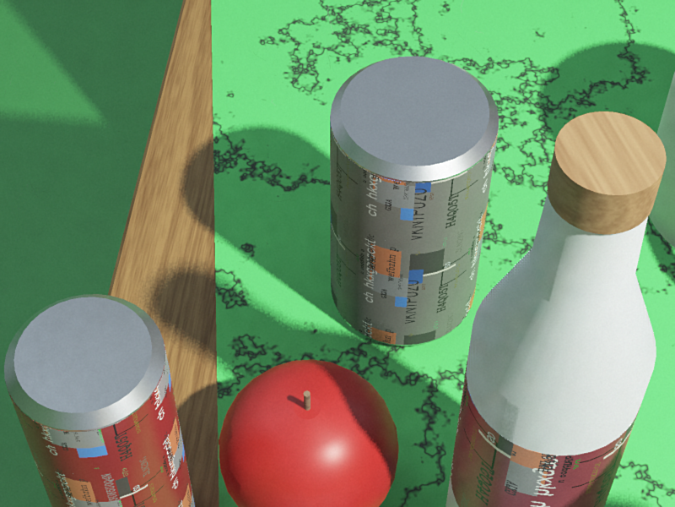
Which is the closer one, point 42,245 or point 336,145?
point 336,145

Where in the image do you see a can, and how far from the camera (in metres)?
[408,196], 0.511 metres

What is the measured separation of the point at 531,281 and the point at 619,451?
0.088 m

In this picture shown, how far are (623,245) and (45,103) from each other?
1221 mm

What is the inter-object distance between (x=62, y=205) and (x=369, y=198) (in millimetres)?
955

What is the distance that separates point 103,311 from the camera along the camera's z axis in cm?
45.0

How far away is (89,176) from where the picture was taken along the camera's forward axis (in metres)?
1.449

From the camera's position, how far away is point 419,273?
551 millimetres

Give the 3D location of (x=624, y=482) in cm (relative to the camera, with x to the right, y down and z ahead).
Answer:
(12.0, 9.6, 56.0)

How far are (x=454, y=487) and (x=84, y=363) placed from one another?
155 millimetres

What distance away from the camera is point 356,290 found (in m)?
0.575

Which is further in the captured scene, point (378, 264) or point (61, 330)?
point (378, 264)

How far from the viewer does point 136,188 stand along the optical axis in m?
0.657

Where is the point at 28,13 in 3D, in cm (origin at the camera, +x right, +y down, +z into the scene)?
(-36.9, -28.7, 160.0)

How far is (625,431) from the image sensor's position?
0.444 metres

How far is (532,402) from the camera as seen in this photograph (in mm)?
419

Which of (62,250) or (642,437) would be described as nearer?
(642,437)

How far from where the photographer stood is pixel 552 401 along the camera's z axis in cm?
41.7
